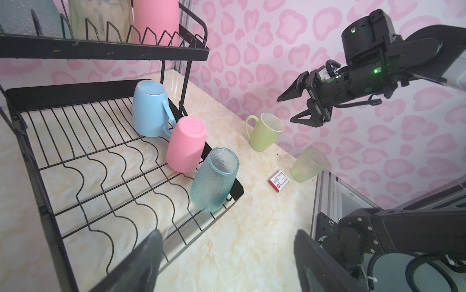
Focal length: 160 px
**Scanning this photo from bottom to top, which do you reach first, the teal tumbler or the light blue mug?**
the teal tumbler

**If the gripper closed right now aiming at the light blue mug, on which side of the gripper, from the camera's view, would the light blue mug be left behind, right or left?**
left

